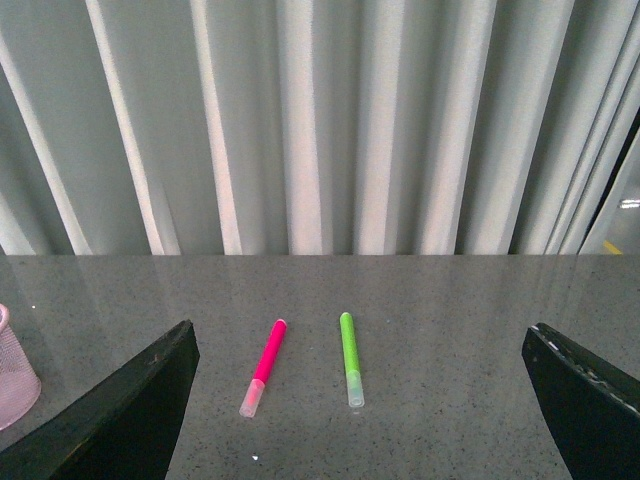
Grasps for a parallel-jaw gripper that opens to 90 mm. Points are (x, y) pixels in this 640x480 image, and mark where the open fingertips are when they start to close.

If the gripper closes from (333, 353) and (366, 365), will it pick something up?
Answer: Yes

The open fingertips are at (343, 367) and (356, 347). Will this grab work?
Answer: No

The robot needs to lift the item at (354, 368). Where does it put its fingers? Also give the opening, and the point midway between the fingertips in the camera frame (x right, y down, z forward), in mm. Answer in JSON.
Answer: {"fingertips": [[334, 357], [366, 356]], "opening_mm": 37, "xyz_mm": [34, 130, 460]}

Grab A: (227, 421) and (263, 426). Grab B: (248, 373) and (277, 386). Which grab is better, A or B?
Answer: B

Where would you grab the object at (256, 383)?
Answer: [[252, 363], [283, 367]]

